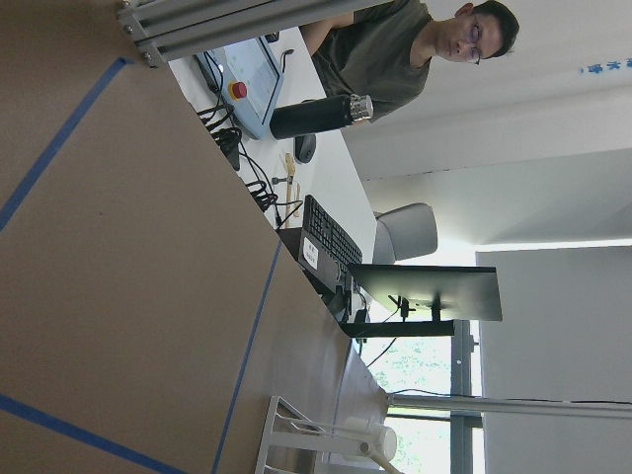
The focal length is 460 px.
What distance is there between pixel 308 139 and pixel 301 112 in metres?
0.155

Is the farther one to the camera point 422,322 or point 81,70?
point 422,322

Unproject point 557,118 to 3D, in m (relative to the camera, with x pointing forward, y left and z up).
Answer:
(2.210, -1.162, 0.587)

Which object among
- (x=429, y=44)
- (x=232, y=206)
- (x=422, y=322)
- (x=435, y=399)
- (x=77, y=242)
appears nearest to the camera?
(x=77, y=242)

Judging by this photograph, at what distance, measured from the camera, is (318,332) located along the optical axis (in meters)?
0.939

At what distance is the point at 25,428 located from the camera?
0.371 m

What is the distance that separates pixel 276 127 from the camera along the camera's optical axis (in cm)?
102.7

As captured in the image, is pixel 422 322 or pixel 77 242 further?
pixel 422 322

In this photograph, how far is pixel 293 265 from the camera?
33.61 inches

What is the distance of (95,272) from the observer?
44.6 cm

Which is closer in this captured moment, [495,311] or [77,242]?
[77,242]

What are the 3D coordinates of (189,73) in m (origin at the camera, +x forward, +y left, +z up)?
(0.771, 0.214, 0.279)

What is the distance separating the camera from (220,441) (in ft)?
2.004

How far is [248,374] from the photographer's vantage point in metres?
0.684

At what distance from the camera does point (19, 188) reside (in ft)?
1.249

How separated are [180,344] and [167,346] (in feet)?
0.072

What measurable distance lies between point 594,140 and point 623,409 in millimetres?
1391

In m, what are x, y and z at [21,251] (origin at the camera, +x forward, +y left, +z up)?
(0.379, 0.244, -0.010)

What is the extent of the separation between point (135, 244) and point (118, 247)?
0.025 m

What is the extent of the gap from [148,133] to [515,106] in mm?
2253

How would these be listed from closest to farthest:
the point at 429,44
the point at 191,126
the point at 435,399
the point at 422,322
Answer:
the point at 191,126 → the point at 422,322 → the point at 435,399 → the point at 429,44

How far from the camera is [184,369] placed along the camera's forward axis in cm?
55.5

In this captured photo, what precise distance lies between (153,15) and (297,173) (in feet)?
2.262
